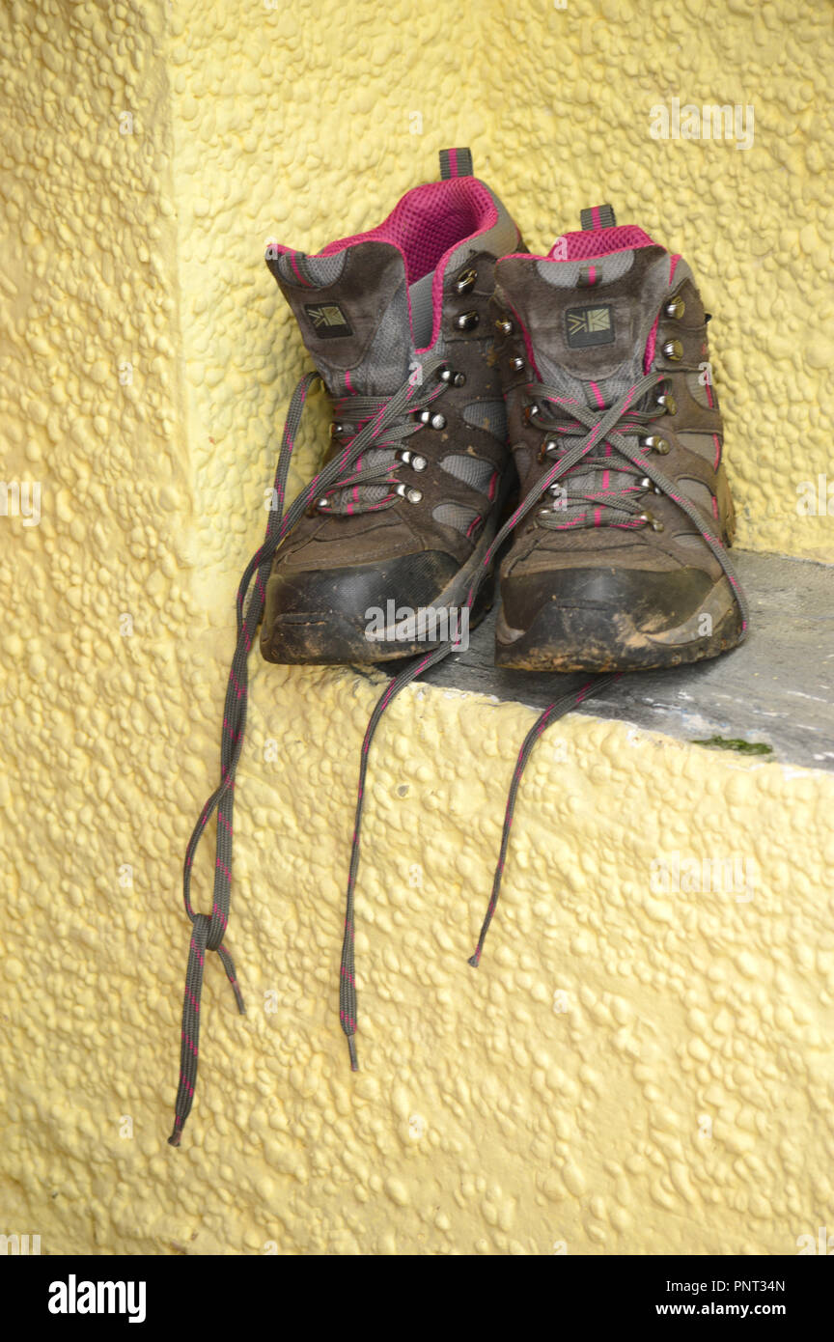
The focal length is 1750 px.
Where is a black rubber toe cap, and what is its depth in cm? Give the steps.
Location: (613, 619)
Edge pixels: (498, 625), (736, 613)
Apparent size = √((736 − 498)² + (625 − 613)²) = 238 px
Actual size ≈ 9.9 cm
Distance = focal length × actual size ÷ apparent size = 1750 × 9.9 ÷ 238 = 72.8 cm
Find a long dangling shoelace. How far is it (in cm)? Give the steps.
Location: (237, 684)
Edge pixels: (173, 1141), (426, 362)
Apparent size = √((426 − 173)² + (1141 − 362)²) = 819 px
Actual size ≈ 38.4 cm
Distance = focal length × actual size ÷ apparent size = 1750 × 38.4 ÷ 819 = 82.1 cm
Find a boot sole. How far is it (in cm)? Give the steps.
Location: (616, 637)
Edge pixels: (495, 649), (741, 629)
Apparent size = √((741 − 495)² + (649 − 629)²) = 247 px
Actual size ≈ 10.2 cm
Distance = focal length × actual size ÷ apparent size = 1750 × 10.2 ÷ 247 = 72.3 cm
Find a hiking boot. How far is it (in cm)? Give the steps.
Location: (421, 451)
Edge pixels: (361, 660), (441, 153)
Apparent size = √((441 − 361)² + (660 − 153)²) = 513 px
Actual size ≈ 23.2 cm
Distance = focal length × actual size ÷ apparent size = 1750 × 23.2 ÷ 513 = 79.1 cm
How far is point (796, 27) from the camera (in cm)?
80.5
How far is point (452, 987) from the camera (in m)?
0.79
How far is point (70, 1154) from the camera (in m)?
0.94
